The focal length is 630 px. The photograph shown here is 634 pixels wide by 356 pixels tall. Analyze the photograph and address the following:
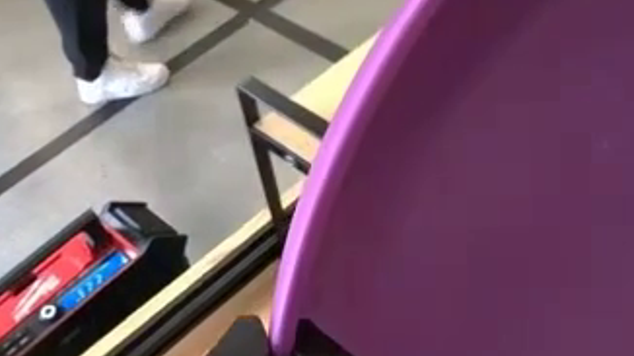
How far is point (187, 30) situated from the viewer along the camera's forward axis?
2.26 meters

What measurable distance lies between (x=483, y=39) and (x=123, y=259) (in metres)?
1.03

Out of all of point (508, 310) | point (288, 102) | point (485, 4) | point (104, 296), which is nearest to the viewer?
point (485, 4)

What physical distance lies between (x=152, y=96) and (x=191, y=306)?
5.525 feet

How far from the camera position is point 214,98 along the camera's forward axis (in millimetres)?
1993

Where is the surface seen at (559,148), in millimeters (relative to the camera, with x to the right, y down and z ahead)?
(46, -5, 130)

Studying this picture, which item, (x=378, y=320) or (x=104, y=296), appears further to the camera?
(x=104, y=296)

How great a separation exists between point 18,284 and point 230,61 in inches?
49.24

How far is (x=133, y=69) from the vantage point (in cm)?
200.8

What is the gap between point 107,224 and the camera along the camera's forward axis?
1.11 metres

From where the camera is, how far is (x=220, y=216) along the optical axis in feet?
5.44

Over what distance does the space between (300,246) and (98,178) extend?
182.1cm

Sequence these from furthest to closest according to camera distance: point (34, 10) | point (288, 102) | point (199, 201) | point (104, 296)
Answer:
point (34, 10) > point (199, 201) > point (104, 296) > point (288, 102)

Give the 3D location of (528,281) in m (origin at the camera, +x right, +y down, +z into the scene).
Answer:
(0.043, 0.021, 0.135)

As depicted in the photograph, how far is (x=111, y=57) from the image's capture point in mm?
2002

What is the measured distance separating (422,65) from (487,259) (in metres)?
0.04

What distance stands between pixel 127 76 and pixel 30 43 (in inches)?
24.21

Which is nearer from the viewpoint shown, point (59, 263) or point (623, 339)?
point (623, 339)

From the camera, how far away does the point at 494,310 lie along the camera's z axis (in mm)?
133

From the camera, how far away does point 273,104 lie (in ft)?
1.11

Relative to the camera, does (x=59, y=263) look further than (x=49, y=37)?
No

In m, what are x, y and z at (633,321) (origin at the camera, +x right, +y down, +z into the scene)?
(0.069, 0.032, 0.147)

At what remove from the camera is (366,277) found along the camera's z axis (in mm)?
116
